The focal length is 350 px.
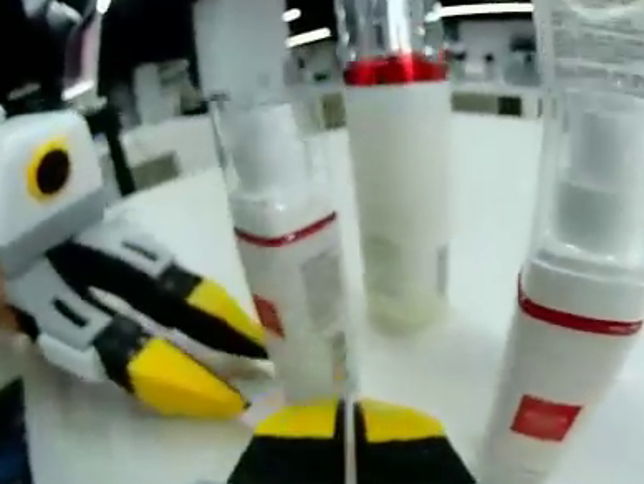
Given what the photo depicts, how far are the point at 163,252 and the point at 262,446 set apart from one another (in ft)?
0.440

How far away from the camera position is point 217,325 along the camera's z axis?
0.157 m

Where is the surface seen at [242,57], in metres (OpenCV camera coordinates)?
(-1.047, -2.329, 3.950)

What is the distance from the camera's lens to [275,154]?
0.095 metres

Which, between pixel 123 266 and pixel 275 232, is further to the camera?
pixel 123 266

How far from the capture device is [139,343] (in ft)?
0.428

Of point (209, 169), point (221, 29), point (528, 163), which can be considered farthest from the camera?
point (221, 29)

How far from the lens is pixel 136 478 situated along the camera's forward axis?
111 millimetres

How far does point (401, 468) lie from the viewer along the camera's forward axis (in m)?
0.067

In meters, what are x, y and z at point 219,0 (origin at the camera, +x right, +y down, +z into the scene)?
(-1.341, -2.972, 3.488)

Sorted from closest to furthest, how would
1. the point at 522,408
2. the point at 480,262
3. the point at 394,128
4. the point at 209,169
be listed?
the point at 522,408 → the point at 394,128 → the point at 480,262 → the point at 209,169

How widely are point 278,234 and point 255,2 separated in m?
4.805

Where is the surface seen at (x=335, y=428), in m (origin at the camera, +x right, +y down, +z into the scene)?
(0.003, 0.052, 0.089)

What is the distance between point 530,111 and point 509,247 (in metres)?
2.175

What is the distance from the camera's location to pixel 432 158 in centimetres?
13.8

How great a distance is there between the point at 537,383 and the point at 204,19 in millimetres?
4866

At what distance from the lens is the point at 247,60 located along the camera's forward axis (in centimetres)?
398.8

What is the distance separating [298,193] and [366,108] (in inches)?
2.23

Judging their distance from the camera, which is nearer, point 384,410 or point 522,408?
point 522,408

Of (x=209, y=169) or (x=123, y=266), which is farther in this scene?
(x=209, y=169)

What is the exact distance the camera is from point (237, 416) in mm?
141

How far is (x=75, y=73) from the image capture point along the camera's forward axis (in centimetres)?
63.0

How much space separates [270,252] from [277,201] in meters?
0.015
